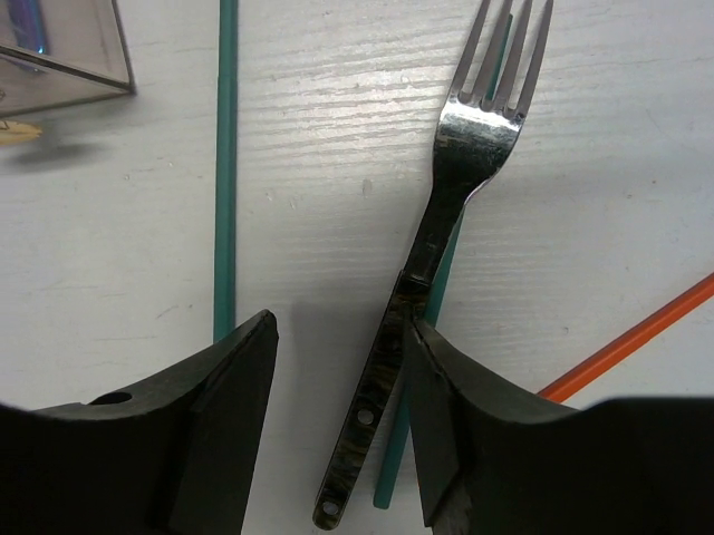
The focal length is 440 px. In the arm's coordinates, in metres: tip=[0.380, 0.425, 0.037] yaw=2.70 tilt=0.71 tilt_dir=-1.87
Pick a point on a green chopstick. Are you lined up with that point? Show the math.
Green chopstick: pixel (399, 429)
Going straight down, the gripper lands at: (346, 309)
Offset right in the image ≈ 0.021 m
Offset up in the image ≈ -0.049 m
Image right, in the arm's axes = (cos(yaw), sin(yaw)) = (cos(2.70), sin(2.70)) = (-0.904, 0.427)
Image up, in the arm's axes = (-sin(yaw), cos(yaw)) = (-0.427, -0.904)
Move = offset right × image right + offset up × image up = 0.021 × (-0.904, 0.427) + (-0.049) × (-0.427, -0.904) = (0.002, 0.053) m
New position = tip + move = (0.380, 0.425) + (0.002, 0.053) = (0.382, 0.478) m
Length of the move = √(0.002² + 0.053²) = 0.053 m
Lined up (within 0.02 m)? 0.053 ≥ 0.02, so no
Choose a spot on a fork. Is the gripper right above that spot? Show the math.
Fork: pixel (480, 127)
Going straight down, the gripper lands at: (346, 309)
Offset right in the image ≈ 0.045 m
Offset up in the image ≈ 0.066 m
Image right, in the arm's axes = (cos(yaw), sin(yaw)) = (cos(2.70), sin(2.70)) = (-0.904, 0.427)
Image up, in the arm's axes = (-sin(yaw), cos(yaw)) = (-0.427, -0.904)
Move = offset right × image right + offset up × image up = 0.045 × (-0.904, 0.427) + 0.066 × (-0.427, -0.904) = (-0.069, -0.040) m
New position = tip + move = (0.380, 0.425) + (-0.069, -0.040) = (0.311, 0.385) m
Length of the move = √((-0.069)² + (-0.040)²) = 0.080 m
Lined up (within 0.02 m)? 0.080 ≥ 0.02, so no
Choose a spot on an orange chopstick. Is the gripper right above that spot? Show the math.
Orange chopstick: pixel (623, 346)
Going straight down, the gripper lands at: (346, 309)
Offset right in the image ≈ 0.101 m
Offset up in the image ≈ -0.011 m
Image right, in the arm's axes = (cos(yaw), sin(yaw)) = (cos(2.70), sin(2.70)) = (-0.904, 0.427)
Image up, in the arm's axes = (-sin(yaw), cos(yaw)) = (-0.427, -0.904)
Move = offset right × image right + offset up × image up = 0.101 × (-0.904, 0.427) + (-0.011) × (-0.427, -0.904) = (-0.087, 0.053) m
New position = tip + move = (0.380, 0.425) + (-0.087, 0.053) = (0.293, 0.478) m
Length of the move = √((-0.087)² + 0.053²) = 0.102 m
Lined up (within 0.02 m)? 0.102 ≥ 0.02, so no
